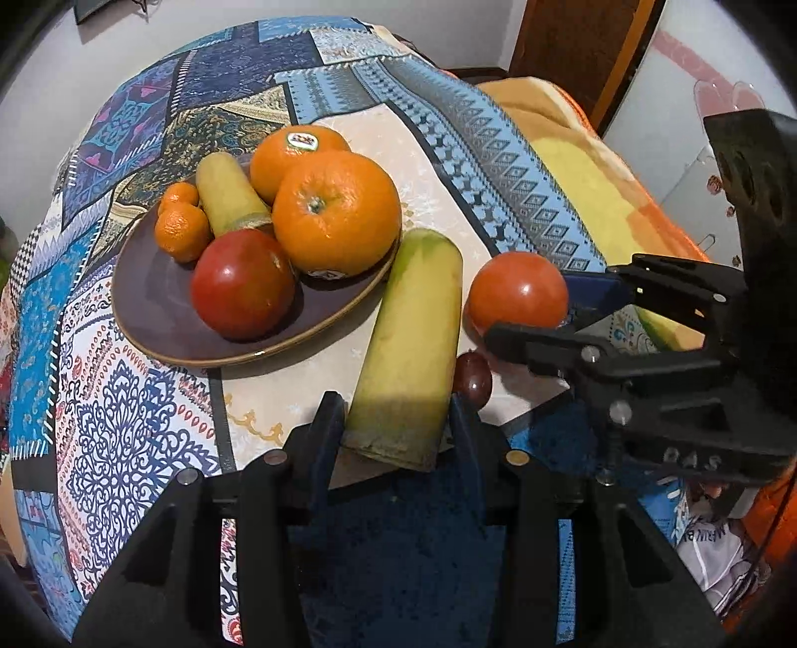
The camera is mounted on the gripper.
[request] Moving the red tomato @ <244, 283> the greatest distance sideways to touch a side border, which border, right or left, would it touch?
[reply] right
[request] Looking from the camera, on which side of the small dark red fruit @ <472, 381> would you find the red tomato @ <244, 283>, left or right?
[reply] left
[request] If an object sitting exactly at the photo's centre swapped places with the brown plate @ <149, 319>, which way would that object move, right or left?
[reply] left
